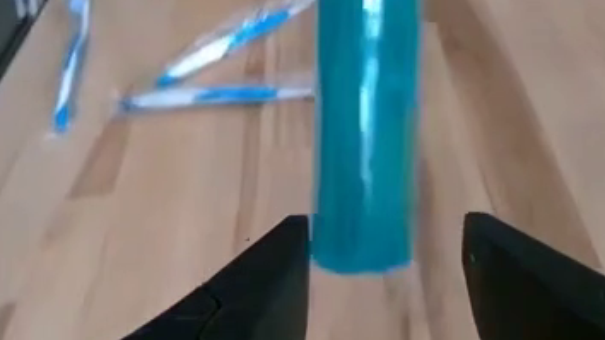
Depth estimate for point [154, 303], please.
A) 487 millimetres B) 1289 millimetres C) 299 millimetres D) 792 millimetres
C
Estimate the distance that separates point [41, 118] and point [154, 303].
A) 203 millimetres B) 94 millimetres
A
Please report the distance between the lens and point [513, 265].
A) 80 millimetres B) 51 millimetres
A
Point [409, 120] and point [67, 216]: which one is nearer to the camera?
A) point [409, 120] B) point [67, 216]
A
How much distance separates the camera from point [446, 286]?
A) 60 millimetres B) 272 millimetres C) 128 millimetres
B
What's the distance from my viewpoint to point [158, 255]?
A) 320 millimetres B) 546 millimetres
A
From this vantage point, how far off is point [41, 118]?
A) 1228 millimetres B) 425 millimetres C) 250 millimetres D) 722 millimetres
B
